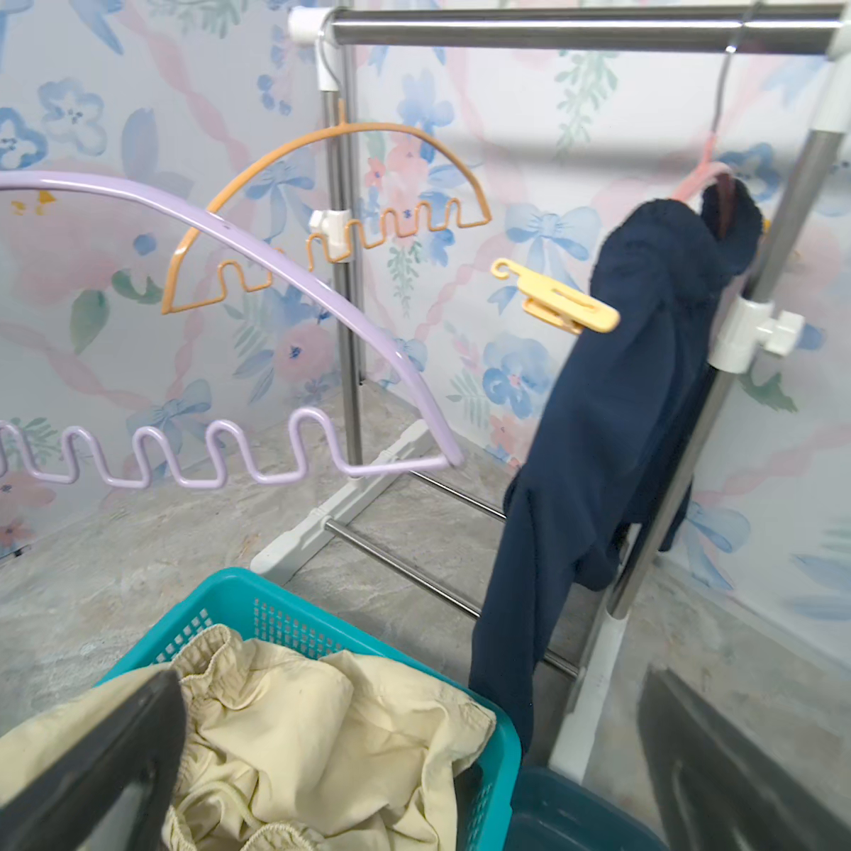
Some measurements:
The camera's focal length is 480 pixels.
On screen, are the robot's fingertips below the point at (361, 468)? yes
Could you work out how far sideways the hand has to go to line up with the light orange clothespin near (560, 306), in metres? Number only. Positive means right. +0.073
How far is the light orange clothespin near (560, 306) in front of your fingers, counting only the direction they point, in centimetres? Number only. 20.3
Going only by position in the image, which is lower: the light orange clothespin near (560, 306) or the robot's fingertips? the robot's fingertips
